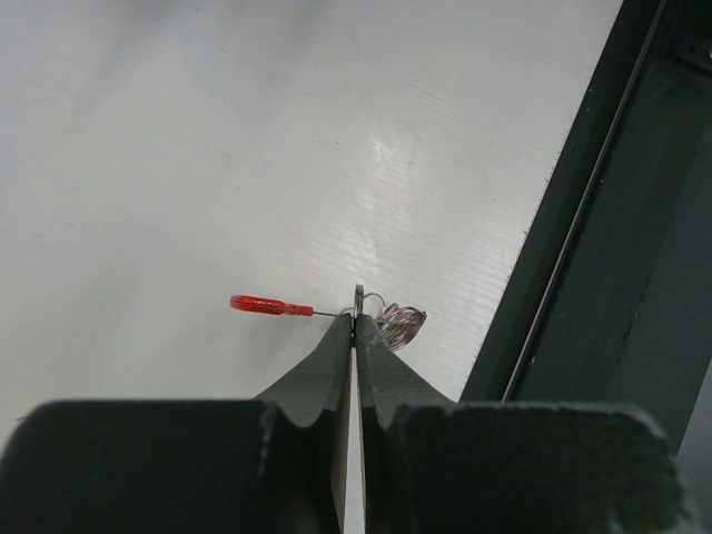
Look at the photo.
Input: Depth estimate for the spot at (x=468, y=251), please. [cm] Round it.
Output: 32
Input: Tell me how far into the scene the spot at (x=85, y=107) sits, measured from the camera. [cm] Round it.
Output: 31
Input: If I'm looking through this camera, how far away is the spot at (x=22, y=129)? [cm] Round it.
Output: 31
Input: Depth reading at the spot at (x=317, y=21)? [cm] Round it.
Output: 33
Input: depth from camera for the spot at (x=172, y=297)
[cm] Round it.
Output: 30
Input: I'd like the distance from the camera to the spot at (x=47, y=104). [cm] Round it.
Output: 31
Input: Depth reading at the spot at (x=510, y=300)? [cm] Round it.
Output: 33
